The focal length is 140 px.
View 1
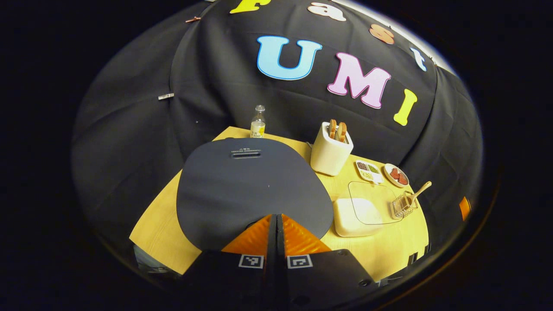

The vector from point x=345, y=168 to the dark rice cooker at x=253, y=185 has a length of 54.0 cm.
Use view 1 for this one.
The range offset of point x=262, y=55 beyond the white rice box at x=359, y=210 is 12.7 cm.
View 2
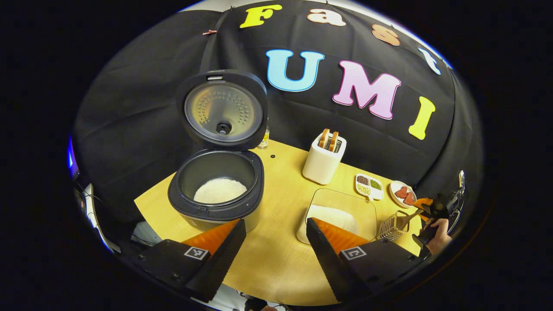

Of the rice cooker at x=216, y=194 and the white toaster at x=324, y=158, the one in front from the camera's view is the rice cooker.
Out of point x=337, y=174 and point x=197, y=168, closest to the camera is point x=197, y=168.
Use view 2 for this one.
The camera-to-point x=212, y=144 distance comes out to 35.7 cm.
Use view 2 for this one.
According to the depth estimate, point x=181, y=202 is 22.0 cm from the camera.
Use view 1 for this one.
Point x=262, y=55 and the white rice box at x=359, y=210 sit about 84.3 cm from each other.
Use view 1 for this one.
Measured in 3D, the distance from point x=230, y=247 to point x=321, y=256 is 6.6 cm.
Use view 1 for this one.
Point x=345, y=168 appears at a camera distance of 59.5 cm.
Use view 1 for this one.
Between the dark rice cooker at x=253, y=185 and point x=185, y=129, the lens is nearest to the dark rice cooker at x=253, y=185.
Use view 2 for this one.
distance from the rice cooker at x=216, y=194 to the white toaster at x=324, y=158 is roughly 37.4 cm
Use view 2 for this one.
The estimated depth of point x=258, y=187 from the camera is 29.5 cm.
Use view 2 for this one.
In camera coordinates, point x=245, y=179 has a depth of 38.8 cm.
